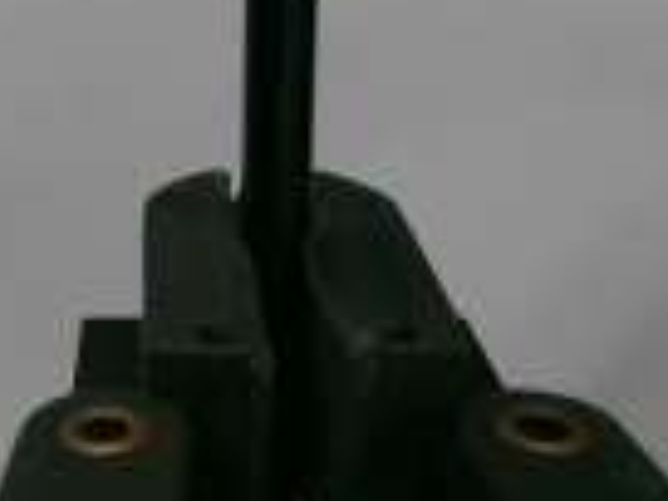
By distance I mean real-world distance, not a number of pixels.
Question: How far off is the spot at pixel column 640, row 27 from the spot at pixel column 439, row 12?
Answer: 57 mm

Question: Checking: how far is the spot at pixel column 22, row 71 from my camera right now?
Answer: 269 mm

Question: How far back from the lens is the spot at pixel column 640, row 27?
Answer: 319 mm

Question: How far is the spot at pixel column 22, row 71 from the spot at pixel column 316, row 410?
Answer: 210 mm

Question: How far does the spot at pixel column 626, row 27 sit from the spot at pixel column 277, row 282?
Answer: 254 mm

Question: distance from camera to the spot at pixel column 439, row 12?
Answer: 311 mm

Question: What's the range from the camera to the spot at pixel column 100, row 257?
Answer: 234 mm

